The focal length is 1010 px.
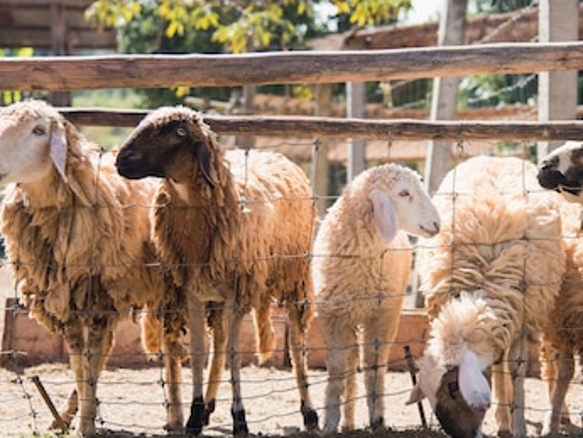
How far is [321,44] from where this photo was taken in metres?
13.6

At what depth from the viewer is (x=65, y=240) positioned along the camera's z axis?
5.47 m

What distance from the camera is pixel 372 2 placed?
13.3 m

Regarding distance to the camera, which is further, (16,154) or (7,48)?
(7,48)

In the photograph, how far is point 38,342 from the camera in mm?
7942

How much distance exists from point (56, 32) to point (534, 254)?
1298 centimetres

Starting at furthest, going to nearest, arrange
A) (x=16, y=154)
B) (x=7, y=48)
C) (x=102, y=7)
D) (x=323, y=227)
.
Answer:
(x=7, y=48), (x=102, y=7), (x=323, y=227), (x=16, y=154)

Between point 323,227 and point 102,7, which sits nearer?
point 323,227

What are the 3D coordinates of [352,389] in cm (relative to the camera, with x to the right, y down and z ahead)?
(37, 103, 610)

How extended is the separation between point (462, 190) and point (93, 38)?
1381 centimetres

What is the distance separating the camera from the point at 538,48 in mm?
5090

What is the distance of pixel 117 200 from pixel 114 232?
0.64 feet

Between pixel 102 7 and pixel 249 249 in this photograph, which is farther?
pixel 102 7

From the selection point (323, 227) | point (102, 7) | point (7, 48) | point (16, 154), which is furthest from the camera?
point (7, 48)

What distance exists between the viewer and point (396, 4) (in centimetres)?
1340

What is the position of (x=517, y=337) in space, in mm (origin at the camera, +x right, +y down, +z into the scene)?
(1288, 674, 5676)

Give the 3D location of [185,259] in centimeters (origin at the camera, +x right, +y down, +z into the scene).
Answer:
(-58, 22, 563)

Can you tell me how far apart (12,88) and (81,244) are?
875mm

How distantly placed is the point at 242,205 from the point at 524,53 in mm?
1758

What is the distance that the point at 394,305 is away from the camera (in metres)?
5.97

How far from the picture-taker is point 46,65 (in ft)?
17.2

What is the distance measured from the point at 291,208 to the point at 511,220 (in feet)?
4.47

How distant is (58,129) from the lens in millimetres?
5265
